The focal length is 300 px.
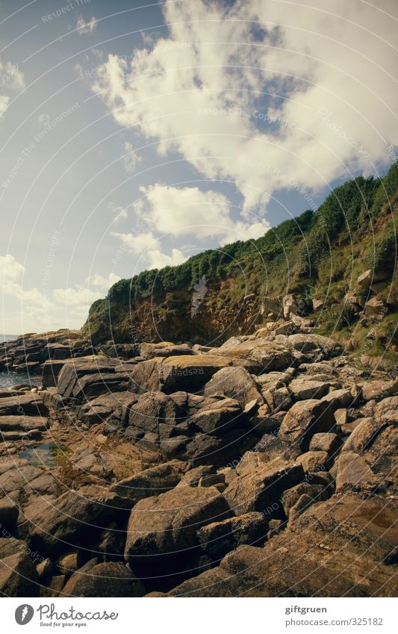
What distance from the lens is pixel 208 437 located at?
14.9 m

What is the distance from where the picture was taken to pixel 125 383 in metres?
24.4

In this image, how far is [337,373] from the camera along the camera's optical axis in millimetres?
17641

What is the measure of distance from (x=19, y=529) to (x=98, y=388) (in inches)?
595

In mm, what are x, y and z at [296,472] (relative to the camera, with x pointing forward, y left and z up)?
(9664, -3157, -5052)

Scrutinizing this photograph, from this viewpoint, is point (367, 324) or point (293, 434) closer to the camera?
point (293, 434)

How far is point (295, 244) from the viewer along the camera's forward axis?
4266cm

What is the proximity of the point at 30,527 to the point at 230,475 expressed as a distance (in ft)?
23.6

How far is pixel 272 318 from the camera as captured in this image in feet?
113

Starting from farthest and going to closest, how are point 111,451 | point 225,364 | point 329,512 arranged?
point 225,364
point 111,451
point 329,512

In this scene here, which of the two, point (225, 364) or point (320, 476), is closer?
point (320, 476)

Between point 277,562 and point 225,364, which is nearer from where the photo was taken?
point 277,562

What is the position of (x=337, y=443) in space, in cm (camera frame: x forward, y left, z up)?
(1098, -513, -469)

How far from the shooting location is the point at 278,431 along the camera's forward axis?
14016 mm

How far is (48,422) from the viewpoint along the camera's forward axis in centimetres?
2233

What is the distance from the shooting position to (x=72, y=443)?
1936cm

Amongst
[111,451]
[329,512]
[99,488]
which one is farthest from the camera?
[111,451]

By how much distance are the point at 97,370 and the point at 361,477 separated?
898 inches

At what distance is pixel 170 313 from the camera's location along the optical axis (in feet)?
175

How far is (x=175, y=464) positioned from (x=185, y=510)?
212 inches

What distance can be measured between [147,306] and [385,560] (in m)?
54.4

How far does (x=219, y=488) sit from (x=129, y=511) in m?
3.22

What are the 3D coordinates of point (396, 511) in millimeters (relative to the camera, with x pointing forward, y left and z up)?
(7449, -4961, -4867)
